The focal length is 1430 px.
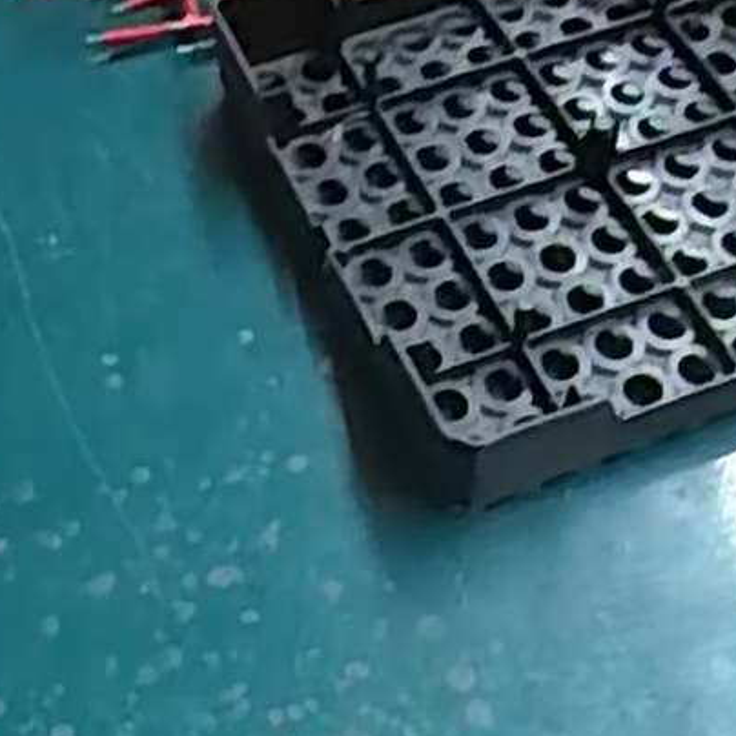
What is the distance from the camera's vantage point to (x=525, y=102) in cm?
28.8

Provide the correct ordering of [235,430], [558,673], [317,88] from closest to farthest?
1. [558,673]
2. [235,430]
3. [317,88]

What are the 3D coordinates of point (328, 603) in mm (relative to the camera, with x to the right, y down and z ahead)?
(-6, 39, 233)

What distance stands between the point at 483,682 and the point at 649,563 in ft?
0.12

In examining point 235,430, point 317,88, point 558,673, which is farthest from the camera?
point 317,88

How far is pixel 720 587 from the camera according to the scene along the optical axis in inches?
9.19

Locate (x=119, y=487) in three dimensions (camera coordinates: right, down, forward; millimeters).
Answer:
(-43, 21, 245)

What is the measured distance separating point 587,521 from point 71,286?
4.22 inches

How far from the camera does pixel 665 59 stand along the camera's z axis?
29.4 cm

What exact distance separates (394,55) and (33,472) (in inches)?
4.47

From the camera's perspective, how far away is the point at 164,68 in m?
0.30

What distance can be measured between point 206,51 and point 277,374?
0.08 metres

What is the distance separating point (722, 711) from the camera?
0.22 meters

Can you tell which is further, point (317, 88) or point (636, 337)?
point (317, 88)

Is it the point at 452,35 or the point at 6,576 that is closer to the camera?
the point at 6,576

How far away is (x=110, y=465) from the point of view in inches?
9.73

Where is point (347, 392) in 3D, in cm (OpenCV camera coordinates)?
(-0.4, 0.4, 25.0)

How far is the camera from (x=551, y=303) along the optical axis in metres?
0.26

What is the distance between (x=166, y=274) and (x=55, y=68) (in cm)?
6.1

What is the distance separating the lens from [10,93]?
300 mm

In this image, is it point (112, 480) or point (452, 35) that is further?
point (452, 35)

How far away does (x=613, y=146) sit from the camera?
0.28 m
